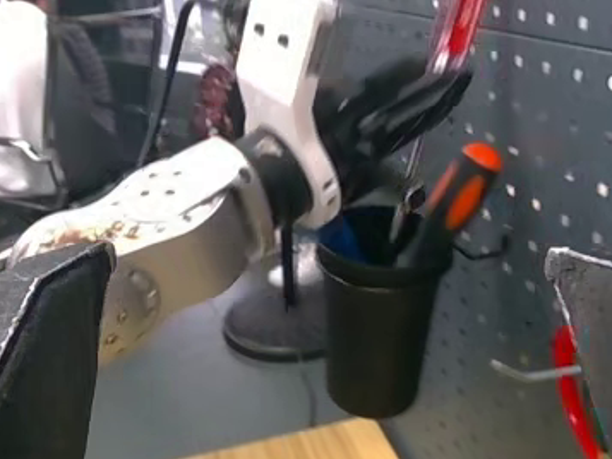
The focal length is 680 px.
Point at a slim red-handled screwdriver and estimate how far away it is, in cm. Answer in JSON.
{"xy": [465, 184], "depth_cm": 35.0}
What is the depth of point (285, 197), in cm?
31.0
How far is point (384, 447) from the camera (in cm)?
61.3
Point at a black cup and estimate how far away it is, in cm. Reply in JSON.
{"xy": [378, 375], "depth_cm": 38.2}
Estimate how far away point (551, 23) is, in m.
0.32
